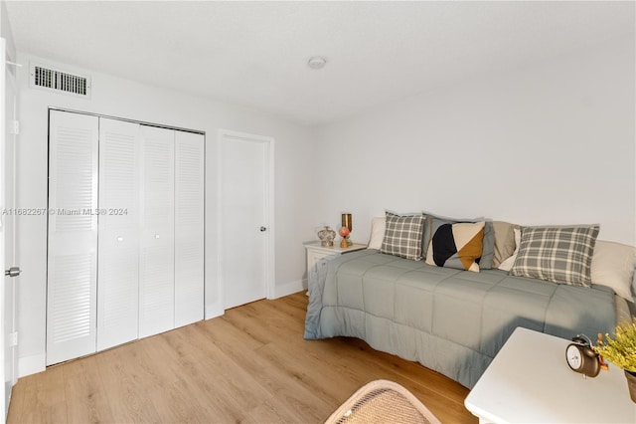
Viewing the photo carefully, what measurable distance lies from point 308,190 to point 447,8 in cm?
287

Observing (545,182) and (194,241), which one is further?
(194,241)

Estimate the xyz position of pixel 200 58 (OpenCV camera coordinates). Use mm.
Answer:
(-939, -1225, 2301)

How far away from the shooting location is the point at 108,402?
73.2 inches

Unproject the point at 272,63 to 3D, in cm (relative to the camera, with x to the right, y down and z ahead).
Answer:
(-37, -123, 239)

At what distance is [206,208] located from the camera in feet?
10.4

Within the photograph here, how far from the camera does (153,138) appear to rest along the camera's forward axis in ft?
9.15

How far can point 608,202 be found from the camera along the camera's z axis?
217 centimetres

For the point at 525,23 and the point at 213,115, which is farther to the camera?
the point at 213,115

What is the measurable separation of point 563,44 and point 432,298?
213 centimetres

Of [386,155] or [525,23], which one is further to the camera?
[386,155]

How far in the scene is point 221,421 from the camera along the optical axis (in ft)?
5.55

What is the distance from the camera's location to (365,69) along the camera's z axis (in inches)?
99.0

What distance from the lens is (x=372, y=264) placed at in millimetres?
2551

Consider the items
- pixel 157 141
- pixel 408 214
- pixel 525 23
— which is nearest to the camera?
pixel 525 23

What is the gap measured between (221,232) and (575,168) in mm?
3345

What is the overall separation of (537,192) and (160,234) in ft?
11.4

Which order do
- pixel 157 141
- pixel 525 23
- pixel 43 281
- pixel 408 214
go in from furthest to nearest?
pixel 408 214
pixel 157 141
pixel 43 281
pixel 525 23

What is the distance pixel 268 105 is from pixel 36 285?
267cm

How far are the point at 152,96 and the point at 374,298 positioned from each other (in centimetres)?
277

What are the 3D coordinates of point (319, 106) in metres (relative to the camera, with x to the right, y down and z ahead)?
(0.02, -1.25, 3.42)

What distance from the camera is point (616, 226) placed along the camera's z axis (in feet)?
7.01

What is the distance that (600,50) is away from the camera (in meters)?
2.19
